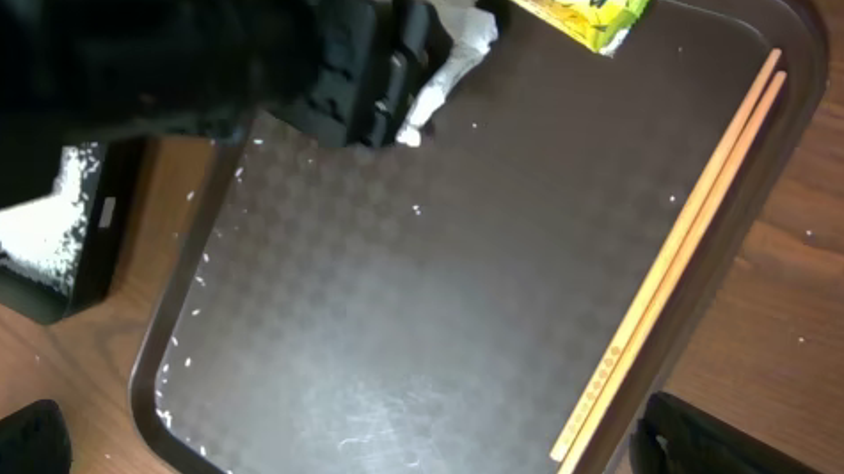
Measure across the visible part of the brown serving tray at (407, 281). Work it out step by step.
Real size ≈ 27.2 cm
Edges: (278, 123), (676, 354)
Apparent size = sqrt((676 - 278)^2 + (354 - 123)^2) = 460 px
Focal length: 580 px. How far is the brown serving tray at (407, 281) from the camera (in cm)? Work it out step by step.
Depth = focal length * real size / apparent size = 580 * 27.2 / 460 = 34.3 cm
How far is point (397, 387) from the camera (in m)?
0.360
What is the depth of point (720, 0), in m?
0.292
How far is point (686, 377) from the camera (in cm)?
30.3
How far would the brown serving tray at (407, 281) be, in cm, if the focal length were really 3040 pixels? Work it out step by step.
Depth = focal length * real size / apparent size = 3040 * 27.2 / 460 = 179.8 cm
